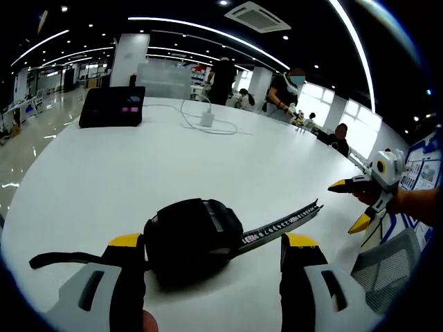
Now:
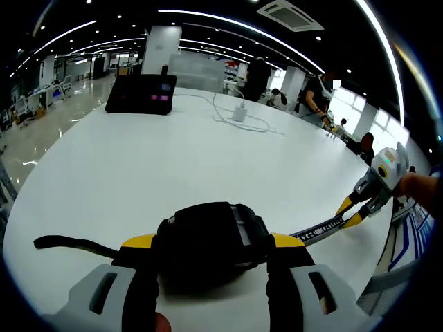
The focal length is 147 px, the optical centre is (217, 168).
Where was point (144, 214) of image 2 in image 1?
[128, 222]
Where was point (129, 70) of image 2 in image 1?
[98, 81]
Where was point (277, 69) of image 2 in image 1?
[244, 70]
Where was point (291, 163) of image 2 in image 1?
[260, 161]
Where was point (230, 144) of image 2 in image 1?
[200, 148]
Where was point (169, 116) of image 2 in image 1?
[140, 127]
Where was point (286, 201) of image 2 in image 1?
[258, 196]
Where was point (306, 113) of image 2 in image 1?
[273, 111]
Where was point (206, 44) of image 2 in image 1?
[173, 50]
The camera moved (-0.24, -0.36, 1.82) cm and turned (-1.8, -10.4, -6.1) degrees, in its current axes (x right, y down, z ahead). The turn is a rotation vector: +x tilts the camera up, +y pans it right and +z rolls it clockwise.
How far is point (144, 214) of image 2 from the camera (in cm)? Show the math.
Same point in image 1: (128, 222)
Lens distortion: too large to triangulate
Estimated depth: about 16.0 cm
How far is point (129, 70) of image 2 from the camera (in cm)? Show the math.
Same point in image 1: (98, 81)
Lens distortion: too large to triangulate
Estimated depth: about 361.3 cm
